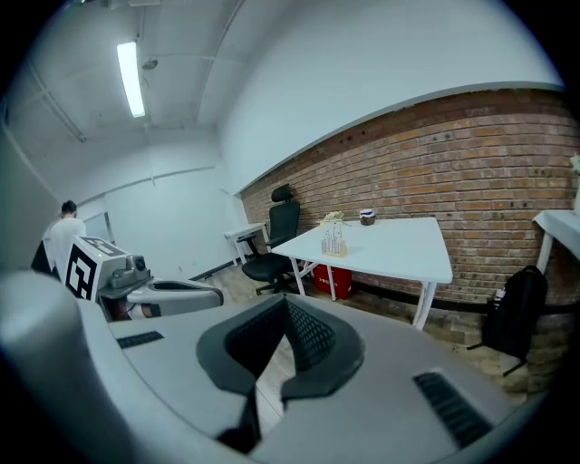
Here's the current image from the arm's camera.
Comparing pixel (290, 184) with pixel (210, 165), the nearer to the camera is pixel (290, 184).
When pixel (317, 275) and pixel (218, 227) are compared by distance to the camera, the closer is pixel (317, 275).
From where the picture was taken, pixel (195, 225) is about 2.34 metres away.
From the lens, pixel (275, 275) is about 1.18 metres away.
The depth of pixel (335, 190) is 1.14 metres.
